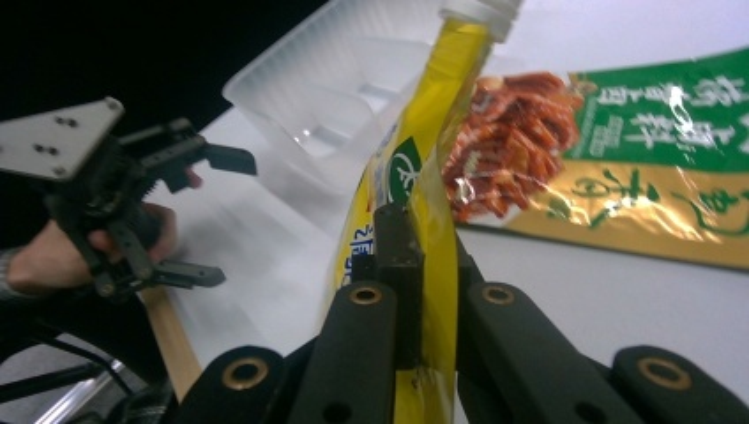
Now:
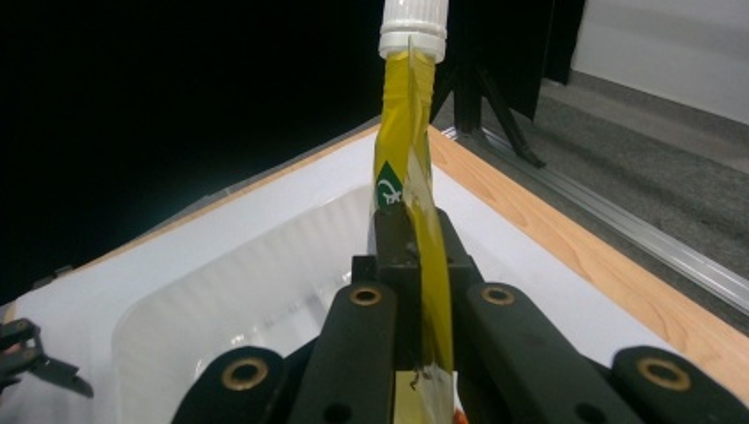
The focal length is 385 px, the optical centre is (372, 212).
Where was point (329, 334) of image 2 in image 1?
on the gripper
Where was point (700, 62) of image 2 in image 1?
out of view
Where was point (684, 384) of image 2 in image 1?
on the gripper
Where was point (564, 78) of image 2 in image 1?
out of view
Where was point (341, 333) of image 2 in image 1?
on the gripper
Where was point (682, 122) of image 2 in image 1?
out of view
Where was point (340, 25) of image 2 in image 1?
out of view
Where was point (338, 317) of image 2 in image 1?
on the gripper
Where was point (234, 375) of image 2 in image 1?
on the gripper
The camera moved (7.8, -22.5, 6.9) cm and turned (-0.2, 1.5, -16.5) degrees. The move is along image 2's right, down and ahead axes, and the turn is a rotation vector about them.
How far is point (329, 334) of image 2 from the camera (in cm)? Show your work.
Match in image 1: it moves with the camera, so can't triangulate
Estimated depth ~ 6.1 cm
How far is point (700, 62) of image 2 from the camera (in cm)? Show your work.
Match in image 1: out of view, so can't triangulate
Estimated depth ~ 124.3 cm
